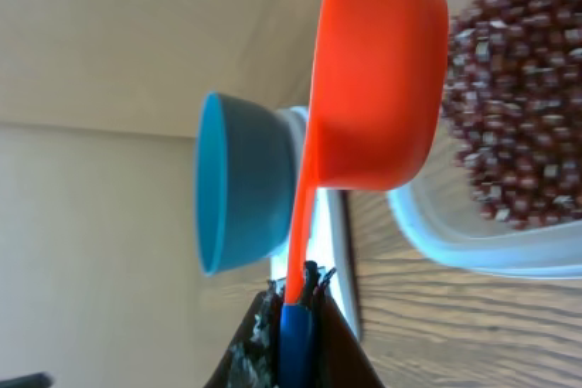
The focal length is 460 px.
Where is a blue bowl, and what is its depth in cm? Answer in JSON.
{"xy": [244, 152], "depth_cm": 36.1}
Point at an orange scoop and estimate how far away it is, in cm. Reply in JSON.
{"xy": [378, 71], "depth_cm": 9.6}
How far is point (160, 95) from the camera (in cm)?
94.8
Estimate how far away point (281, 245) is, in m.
0.41
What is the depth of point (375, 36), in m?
0.10
